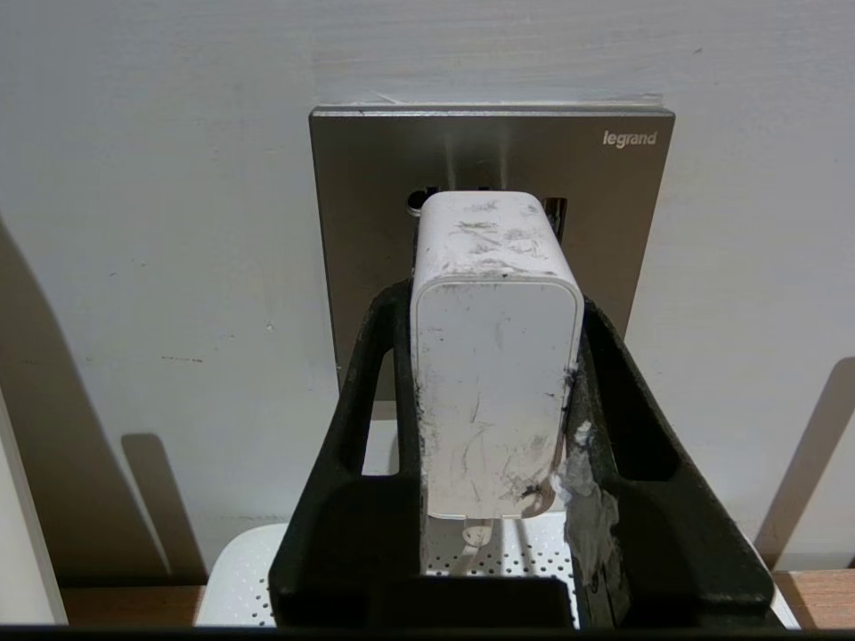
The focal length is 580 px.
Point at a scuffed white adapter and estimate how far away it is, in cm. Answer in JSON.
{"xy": [496, 365], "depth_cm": 11.2}
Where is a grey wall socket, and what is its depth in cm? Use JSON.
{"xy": [621, 205], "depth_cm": 15.2}
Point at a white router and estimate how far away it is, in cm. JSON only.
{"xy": [247, 579], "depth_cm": 21.7}
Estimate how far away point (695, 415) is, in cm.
21.0
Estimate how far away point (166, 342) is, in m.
0.186
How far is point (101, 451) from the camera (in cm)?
21.6
